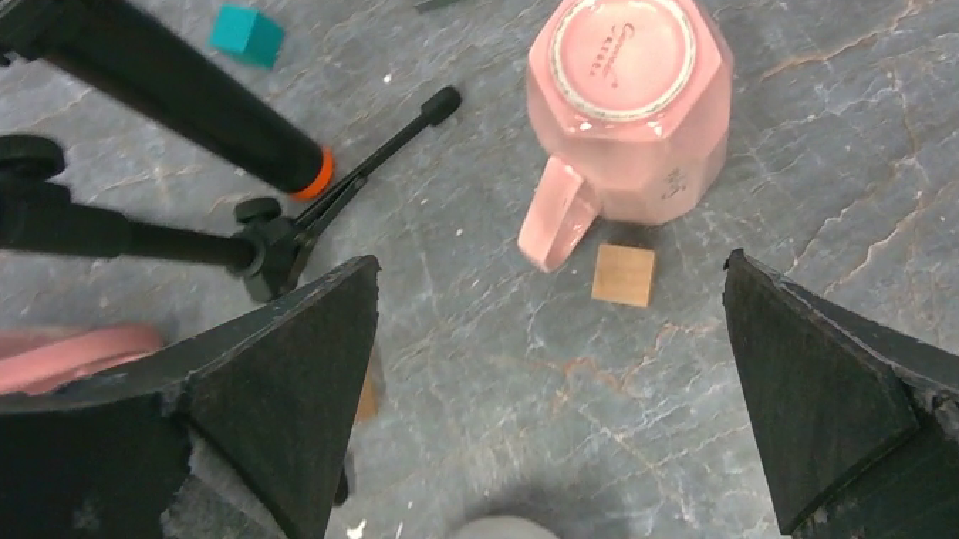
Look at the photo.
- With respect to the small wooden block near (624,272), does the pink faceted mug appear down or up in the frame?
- Up
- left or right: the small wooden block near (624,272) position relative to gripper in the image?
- Right
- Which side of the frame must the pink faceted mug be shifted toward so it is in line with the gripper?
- Left
